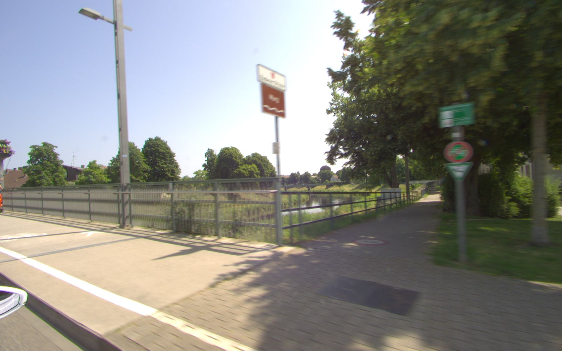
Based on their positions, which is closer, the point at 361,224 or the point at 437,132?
the point at 361,224

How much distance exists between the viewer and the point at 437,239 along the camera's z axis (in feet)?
21.1

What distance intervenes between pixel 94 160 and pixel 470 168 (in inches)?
3210

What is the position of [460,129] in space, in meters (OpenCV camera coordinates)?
(2.63, -0.72, 4.21)

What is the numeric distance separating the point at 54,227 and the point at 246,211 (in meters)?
7.63

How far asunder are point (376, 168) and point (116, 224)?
10527 mm

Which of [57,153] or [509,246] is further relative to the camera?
[57,153]

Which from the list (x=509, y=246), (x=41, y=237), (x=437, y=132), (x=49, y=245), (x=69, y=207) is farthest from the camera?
(x=437, y=132)

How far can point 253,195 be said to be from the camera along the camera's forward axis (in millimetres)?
5680

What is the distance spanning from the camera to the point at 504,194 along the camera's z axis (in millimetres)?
14382

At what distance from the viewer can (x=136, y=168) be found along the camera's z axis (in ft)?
258

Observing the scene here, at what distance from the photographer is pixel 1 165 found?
17.3 metres

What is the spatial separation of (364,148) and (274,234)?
2655 cm

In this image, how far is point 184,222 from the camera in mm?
7226

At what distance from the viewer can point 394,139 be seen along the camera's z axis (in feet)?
42.8

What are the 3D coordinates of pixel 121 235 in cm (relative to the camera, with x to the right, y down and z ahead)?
(-414, 136, 747)

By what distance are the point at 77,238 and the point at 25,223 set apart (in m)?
5.37

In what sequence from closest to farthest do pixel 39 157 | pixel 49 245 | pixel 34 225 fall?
1. pixel 49 245
2. pixel 34 225
3. pixel 39 157

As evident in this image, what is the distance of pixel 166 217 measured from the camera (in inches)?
295

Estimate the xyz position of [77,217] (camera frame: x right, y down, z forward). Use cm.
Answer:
(-775, 134, 1092)

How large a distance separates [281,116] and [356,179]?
8.44m

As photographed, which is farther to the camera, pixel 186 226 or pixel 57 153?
pixel 57 153

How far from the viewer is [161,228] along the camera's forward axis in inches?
321
